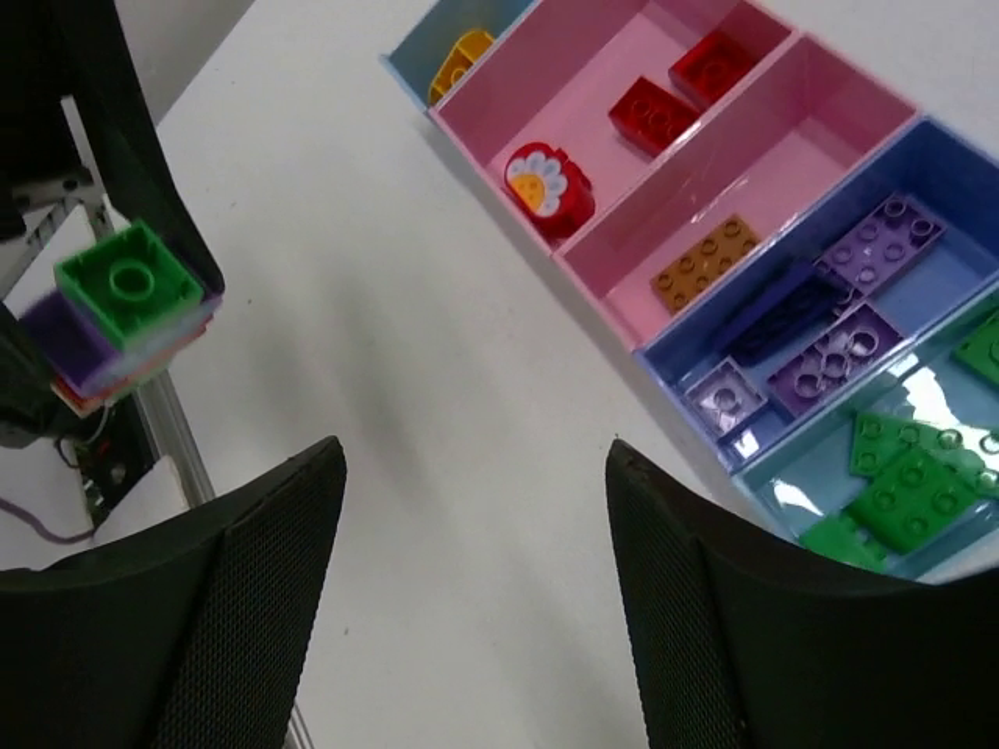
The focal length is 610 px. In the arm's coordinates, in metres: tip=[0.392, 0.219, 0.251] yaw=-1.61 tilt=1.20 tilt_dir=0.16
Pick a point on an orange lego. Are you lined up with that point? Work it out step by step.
Orange lego: at (734, 241)
Where the gripper would land if lowered vertically: (675, 510)
Offset right in the picture ≈ 0.048 m
Offset up in the picture ≈ 0.150 m
Picture right, in the arm's axes = (cos(yaw), sin(yaw)) = (cos(-1.61), sin(-1.61)) = (-0.039, -0.999)
Picture up, in the arm's axes = (-sin(yaw), cos(yaw)) = (0.999, -0.039)
Move = offset right × picture right + offset up × picture up = 0.048 × (-0.039, -0.999) + 0.150 × (0.999, -0.039) = (0.148, -0.054) m
Goal = tip + move = (0.392, 0.219) + (0.148, -0.054) = (0.540, 0.165) m
Distance to move = √(0.148² + (-0.054)²) = 0.158 m
Lined up (within 0.02 m)? 0.158 ≥ 0.02, so no
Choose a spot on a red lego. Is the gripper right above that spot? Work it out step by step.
Red lego: at (650, 116)
Where the gripper would land if lowered vertically: (675, 510)
Offset right in the picture ≈ 0.008 m (measured in the arm's xy plane; from this camera angle, the point appears left of the landing spot)
Offset up in the picture ≈ 0.240 m
Picture right, in the arm's axes = (cos(yaw), sin(yaw)) = (cos(-1.61), sin(-1.61)) = (-0.039, -0.999)
Picture up, in the arm's axes = (-sin(yaw), cos(yaw)) = (0.999, -0.039)
Move = offset right × picture right + offset up × picture up = 0.008 × (-0.039, -0.999) + 0.240 × (0.999, -0.039) = (0.239, -0.017) m
Goal = tip + move = (0.392, 0.219) + (0.239, -0.017) = (0.631, 0.202) m
Distance to move = √(0.239² + (-0.017)²) = 0.240 m
Lined up (within 0.02 m)? 0.240 ≥ 0.02, so no
